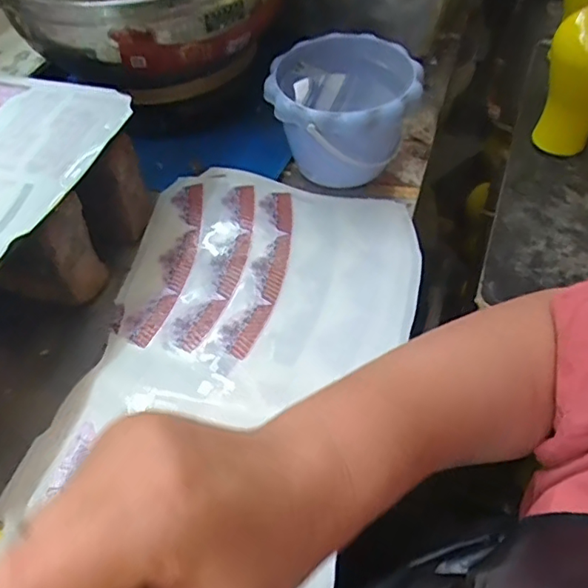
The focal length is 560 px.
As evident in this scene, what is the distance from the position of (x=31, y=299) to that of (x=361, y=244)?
0.321 m

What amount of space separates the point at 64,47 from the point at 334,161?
28.6 cm

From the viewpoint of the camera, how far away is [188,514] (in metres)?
0.158

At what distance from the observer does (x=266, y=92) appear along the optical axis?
22.18 inches

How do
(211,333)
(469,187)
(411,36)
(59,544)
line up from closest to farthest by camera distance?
(59,544) < (211,333) < (411,36) < (469,187)

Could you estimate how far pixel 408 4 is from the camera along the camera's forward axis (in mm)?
703

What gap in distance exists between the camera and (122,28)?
0.513 meters

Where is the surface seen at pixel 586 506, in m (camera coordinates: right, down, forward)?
(0.138, 0.100, 0.264)

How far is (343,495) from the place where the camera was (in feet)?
0.698

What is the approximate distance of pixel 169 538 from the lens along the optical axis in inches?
6.10

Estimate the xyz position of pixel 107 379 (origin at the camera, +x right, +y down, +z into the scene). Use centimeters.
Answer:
(-16.1, 7.4, 48.5)

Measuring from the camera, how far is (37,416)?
47.6cm

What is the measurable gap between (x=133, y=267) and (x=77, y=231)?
3.59 inches

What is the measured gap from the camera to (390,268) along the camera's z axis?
0.558 meters

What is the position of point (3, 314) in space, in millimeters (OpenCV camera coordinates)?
(-264, 18, 510)

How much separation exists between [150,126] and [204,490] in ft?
1.800

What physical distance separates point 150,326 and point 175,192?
169mm

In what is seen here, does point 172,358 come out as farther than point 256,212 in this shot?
No

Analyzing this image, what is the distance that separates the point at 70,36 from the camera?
1.743 ft

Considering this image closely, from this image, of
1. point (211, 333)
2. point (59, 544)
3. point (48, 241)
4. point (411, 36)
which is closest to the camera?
point (59, 544)

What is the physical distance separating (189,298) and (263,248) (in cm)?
9.1

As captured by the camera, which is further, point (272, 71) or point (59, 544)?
point (272, 71)

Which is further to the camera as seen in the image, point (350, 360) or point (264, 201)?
point (264, 201)
